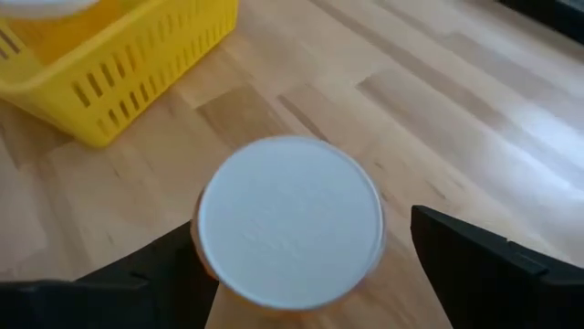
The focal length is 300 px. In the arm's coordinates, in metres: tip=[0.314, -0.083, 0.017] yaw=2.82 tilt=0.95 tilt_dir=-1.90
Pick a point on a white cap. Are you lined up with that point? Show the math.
White cap: pixel (290, 216)
Going straight down, the gripper lands at: (326, 216)
Error right in the image: about -0.013 m
Error up in the image: about -0.017 m
Image right, in the arm's axes = (cos(yaw), sin(yaw)) = (cos(2.82), sin(2.82)) = (-0.949, 0.316)
Image up, in the arm's axes = (-sin(yaw), cos(yaw)) = (-0.316, -0.949)
Move = error right * image right + error up * image up = -0.013 * (-0.949, 0.316) + (-0.017) * (-0.316, -0.949) = (0.018, 0.012) m
New position = tip + move = (0.314, -0.083) + (0.018, 0.012) = (0.332, -0.071) m
Distance to move = sqrt(0.018^2 + 0.012^2) = 0.022 m
Lined up (within 0.02 m)? 0.022 >= 0.02, so no
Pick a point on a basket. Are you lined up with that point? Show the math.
Basket: pixel (88, 92)
Going straight down, the gripper lands at: (326, 216)
Error right in the image: about -0.098 m
Error up in the image: about 0.047 m
Image right, in the arm's axes = (cos(yaw), sin(yaw)) = (cos(2.82), sin(2.82)) = (-0.949, 0.316)
Image up, in the arm's axes = (-sin(yaw), cos(yaw)) = (-0.316, -0.949)
Move = error right * image right + error up * image up = -0.098 * (-0.949, 0.316) + 0.047 * (-0.316, -0.949) = (0.078, -0.076) m
New position = tip + move = (0.314, -0.083) + (0.078, -0.076) = (0.392, -0.159) m
Distance to move = sqrt(0.078^2 + (-0.076)^2) = 0.109 m
Lined up (within 0.02 m)? 0.109 >= 0.02, so no
